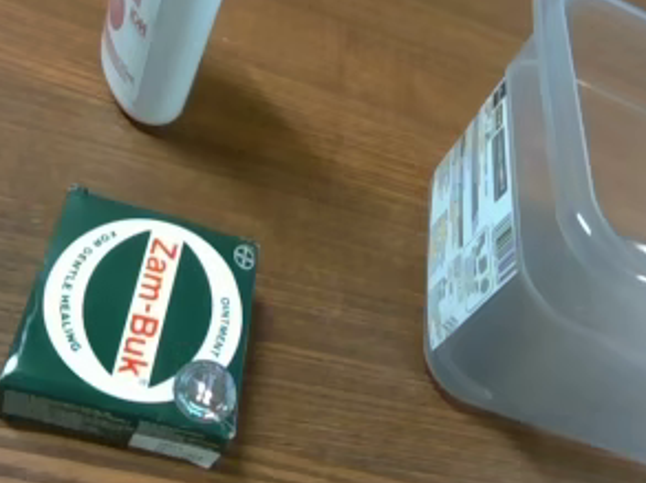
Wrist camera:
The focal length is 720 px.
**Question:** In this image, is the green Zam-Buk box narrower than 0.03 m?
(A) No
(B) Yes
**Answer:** A

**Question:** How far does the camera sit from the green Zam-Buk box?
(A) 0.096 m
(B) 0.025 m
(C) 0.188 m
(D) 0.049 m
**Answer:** C

